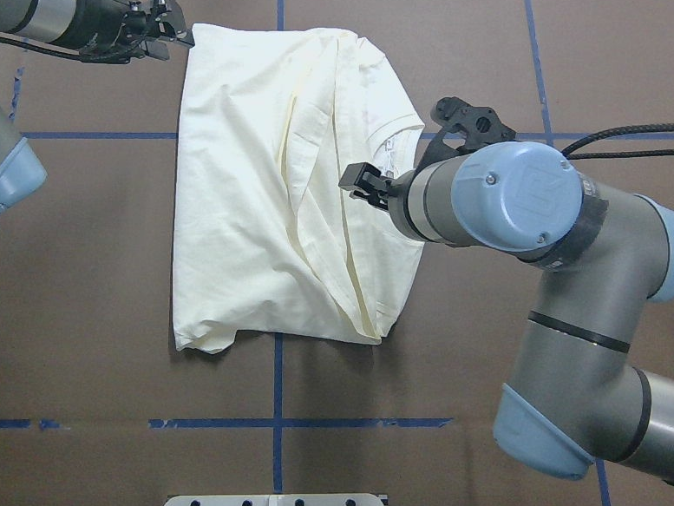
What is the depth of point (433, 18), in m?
0.97
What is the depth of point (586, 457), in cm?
44.2
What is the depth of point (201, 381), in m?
0.77
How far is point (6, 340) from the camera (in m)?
0.79
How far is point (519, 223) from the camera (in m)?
0.41
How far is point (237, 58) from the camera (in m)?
0.92
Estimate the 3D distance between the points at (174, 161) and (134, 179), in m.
0.06
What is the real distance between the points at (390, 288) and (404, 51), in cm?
38.5
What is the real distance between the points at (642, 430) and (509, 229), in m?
0.18
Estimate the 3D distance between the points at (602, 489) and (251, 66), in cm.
72.6
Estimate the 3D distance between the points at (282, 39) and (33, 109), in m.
0.39
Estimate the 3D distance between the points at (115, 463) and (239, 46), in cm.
60.3
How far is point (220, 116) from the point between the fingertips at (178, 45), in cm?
16.7
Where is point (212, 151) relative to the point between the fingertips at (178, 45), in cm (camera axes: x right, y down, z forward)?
2.5, 11.9, 12.1
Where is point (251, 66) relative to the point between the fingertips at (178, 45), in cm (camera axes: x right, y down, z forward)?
7.8, -1.3, 16.3
